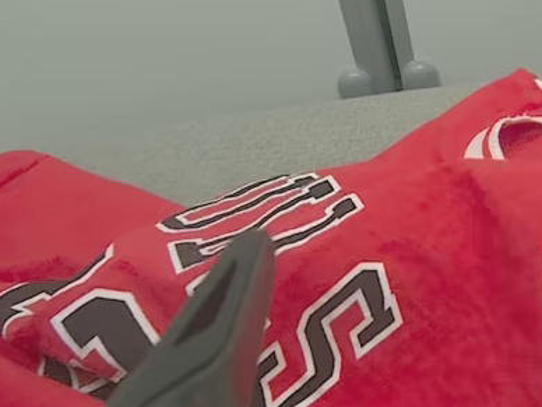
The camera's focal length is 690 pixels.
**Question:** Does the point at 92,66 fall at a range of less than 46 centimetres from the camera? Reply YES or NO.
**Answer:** NO.

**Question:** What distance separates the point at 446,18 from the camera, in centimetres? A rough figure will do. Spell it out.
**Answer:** Sixty-eight centimetres.

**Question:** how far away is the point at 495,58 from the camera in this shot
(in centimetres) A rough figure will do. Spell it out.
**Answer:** Sixty-nine centimetres.

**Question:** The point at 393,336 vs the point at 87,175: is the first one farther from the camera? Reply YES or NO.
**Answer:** NO.

